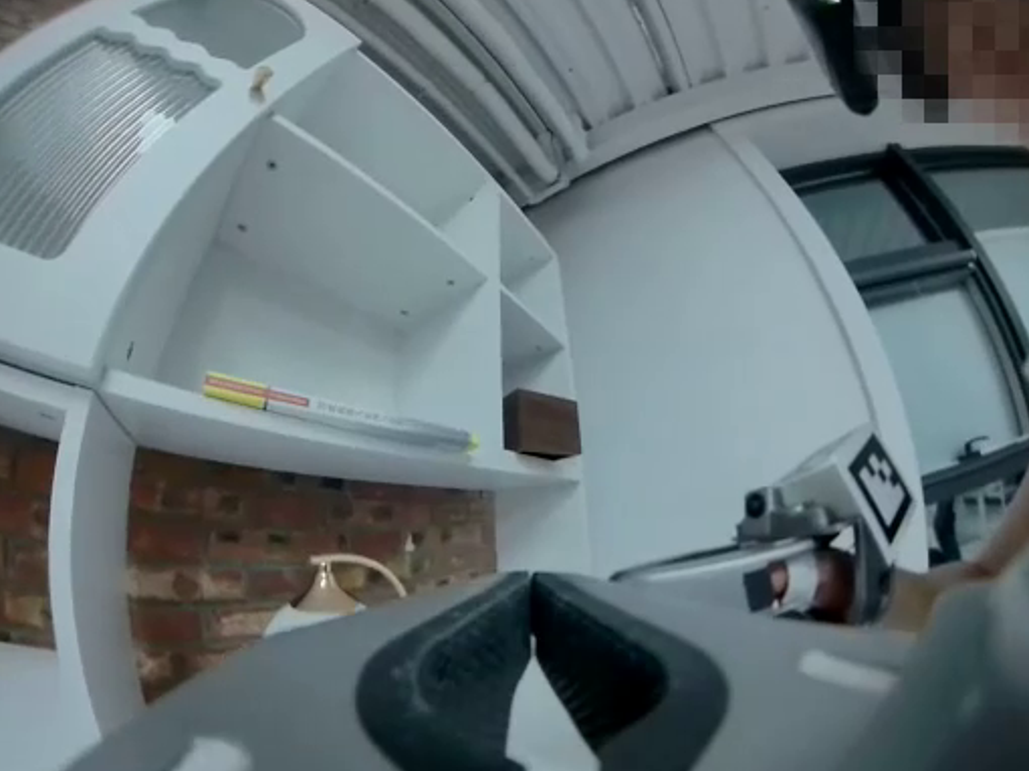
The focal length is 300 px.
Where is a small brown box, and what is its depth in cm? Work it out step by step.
Position in the image: (541, 422)
Endpoints: (542, 394), (542, 457)
Span in pixels = 457 − 394 = 63 px
True span ≈ 10.0 cm
Distance = focal length × true span / span in pixels = 300 × 10.0 / 63 = 47.6 cm
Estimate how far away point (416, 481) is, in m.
0.522
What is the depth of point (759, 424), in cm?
71.0
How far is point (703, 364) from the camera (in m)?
0.832
